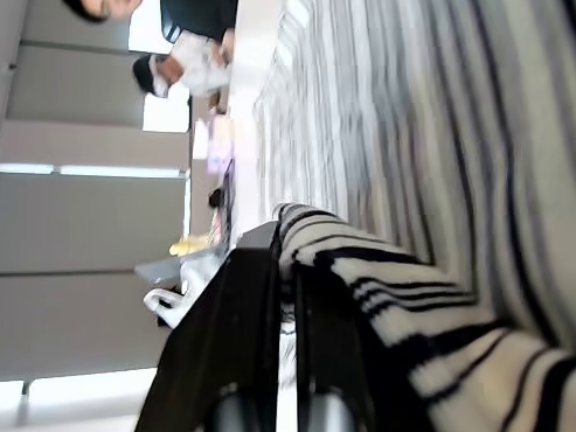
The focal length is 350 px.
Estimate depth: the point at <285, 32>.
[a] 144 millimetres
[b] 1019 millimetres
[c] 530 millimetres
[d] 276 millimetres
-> [d] 276 millimetres
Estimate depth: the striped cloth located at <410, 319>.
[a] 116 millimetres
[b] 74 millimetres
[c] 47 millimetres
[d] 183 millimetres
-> [b] 74 millimetres
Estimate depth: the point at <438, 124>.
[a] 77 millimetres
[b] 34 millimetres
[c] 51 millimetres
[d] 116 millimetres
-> [d] 116 millimetres
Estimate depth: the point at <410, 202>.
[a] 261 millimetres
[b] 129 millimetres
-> [b] 129 millimetres
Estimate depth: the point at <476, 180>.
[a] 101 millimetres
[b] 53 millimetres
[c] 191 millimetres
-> [a] 101 millimetres
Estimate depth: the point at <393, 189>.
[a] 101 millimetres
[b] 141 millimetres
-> [b] 141 millimetres
